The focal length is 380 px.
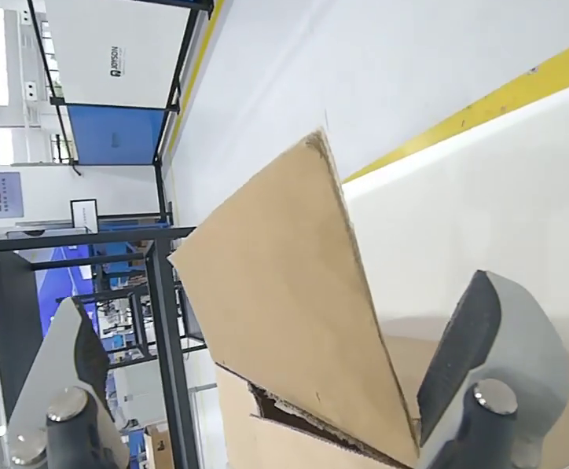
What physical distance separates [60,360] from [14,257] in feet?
2.935

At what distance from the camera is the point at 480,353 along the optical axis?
77mm

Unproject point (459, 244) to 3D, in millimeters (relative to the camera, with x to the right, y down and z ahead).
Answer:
(135, 11, 297)

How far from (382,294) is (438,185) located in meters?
0.138

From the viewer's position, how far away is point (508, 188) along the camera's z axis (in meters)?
0.252

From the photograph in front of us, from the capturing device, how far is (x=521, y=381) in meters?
0.073

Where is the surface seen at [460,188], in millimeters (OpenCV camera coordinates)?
(133, -32, 292)

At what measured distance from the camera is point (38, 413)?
77mm

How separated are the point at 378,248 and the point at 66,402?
355mm

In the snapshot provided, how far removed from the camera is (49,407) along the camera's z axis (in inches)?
2.92

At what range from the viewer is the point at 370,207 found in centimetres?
41.0

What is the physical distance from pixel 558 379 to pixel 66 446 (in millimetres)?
97

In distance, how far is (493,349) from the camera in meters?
0.076

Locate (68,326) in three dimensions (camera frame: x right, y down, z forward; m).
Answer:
(-0.058, 0.025, 0.098)

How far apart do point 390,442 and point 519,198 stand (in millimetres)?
191

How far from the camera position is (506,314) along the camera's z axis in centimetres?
8.1

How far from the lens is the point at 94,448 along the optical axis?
0.223 feet
